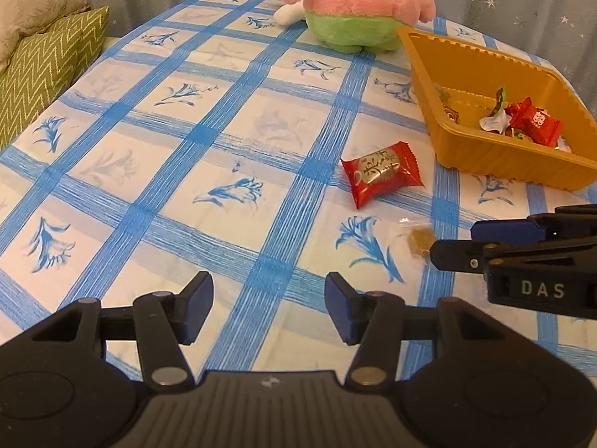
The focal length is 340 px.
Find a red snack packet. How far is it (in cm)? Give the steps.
Position in the image: (388, 169)
Edges: (375, 152), (389, 192)
Size in pixels = sqrt((389 - 375)^2 + (192 - 152)^2) = 42 px
True size ≈ 3.5 cm
Depth = focal length * true size / size in pixels = 340 * 3.5 / 42 = 28.3 cm
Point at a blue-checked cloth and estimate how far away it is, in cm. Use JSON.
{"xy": [196, 148], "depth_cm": 31.5}
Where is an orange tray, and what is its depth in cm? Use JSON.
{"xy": [469, 72], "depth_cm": 37.6}
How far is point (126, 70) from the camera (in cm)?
40.9
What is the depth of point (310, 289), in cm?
23.0
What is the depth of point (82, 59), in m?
0.79
